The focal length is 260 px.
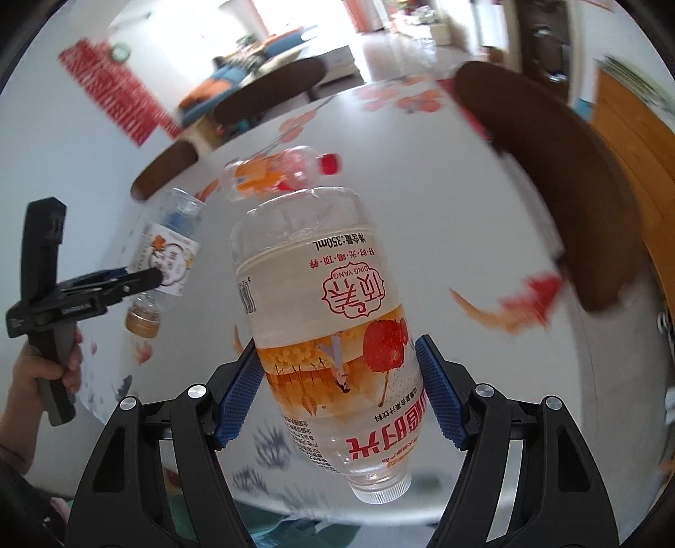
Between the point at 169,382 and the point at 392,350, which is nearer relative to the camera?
the point at 392,350

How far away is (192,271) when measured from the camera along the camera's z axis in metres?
0.379

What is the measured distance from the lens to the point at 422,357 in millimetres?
106

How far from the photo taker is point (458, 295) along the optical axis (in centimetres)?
21.9

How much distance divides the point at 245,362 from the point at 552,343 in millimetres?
233

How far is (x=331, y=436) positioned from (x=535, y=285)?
21.9 cm

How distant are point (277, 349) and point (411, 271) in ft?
0.613

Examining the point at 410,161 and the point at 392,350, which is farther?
the point at 410,161

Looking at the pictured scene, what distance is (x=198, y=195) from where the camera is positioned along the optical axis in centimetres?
51.7

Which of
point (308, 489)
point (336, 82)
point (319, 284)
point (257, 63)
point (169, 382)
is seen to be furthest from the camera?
point (257, 63)

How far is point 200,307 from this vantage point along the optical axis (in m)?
0.332

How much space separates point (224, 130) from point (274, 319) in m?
3.294

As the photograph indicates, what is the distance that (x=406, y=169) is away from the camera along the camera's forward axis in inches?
12.22

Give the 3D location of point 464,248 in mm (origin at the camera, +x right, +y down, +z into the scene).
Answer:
(123, -27, 236)

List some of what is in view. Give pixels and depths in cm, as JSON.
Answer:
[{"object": "red cap", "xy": [329, 164], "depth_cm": 31.2}, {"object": "gold-capped bottle", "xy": [169, 248], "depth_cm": 19.8}]

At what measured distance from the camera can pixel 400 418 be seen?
0.084 m

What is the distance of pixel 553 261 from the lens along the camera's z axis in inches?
7.56

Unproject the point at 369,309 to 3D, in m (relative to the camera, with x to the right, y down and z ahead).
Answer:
(0.010, 0.011, 0.087)
